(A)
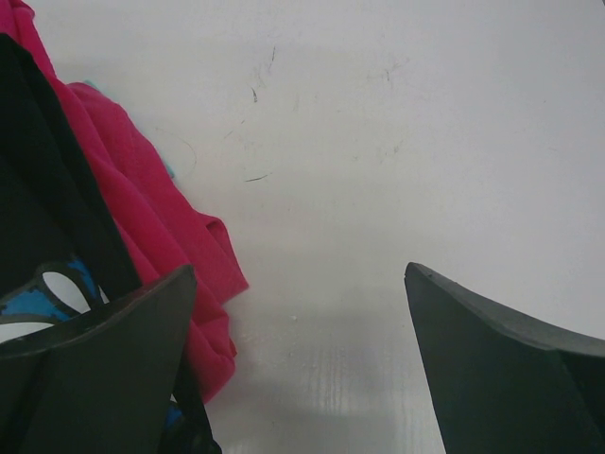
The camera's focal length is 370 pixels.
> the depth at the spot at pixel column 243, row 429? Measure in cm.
17.4 cm
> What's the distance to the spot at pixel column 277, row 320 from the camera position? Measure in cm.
19.5 cm
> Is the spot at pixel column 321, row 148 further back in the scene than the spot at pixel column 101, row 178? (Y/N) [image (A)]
Y
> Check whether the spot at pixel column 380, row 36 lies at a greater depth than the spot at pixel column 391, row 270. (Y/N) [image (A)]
Y
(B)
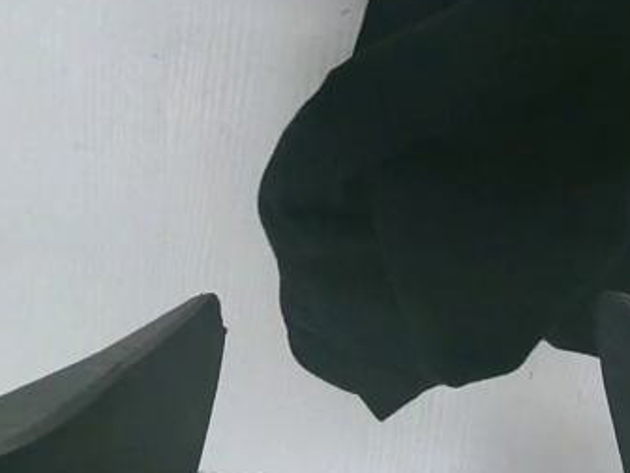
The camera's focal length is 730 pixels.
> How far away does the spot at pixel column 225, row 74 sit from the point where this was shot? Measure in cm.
37.2 cm
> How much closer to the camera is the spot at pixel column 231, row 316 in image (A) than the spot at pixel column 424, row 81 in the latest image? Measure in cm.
5.4 cm
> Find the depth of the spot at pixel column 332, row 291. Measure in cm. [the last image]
29.7 cm
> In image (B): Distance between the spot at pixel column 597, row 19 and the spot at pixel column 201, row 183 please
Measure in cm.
22.1 cm
